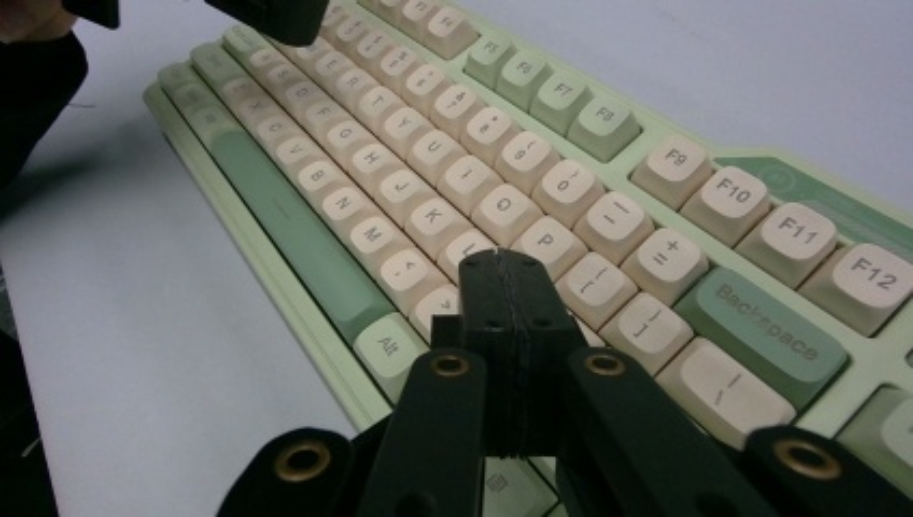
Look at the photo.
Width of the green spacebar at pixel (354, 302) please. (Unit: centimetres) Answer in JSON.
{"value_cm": 1.6}

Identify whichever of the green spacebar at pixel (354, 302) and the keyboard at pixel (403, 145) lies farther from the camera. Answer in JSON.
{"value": "keyboard"}

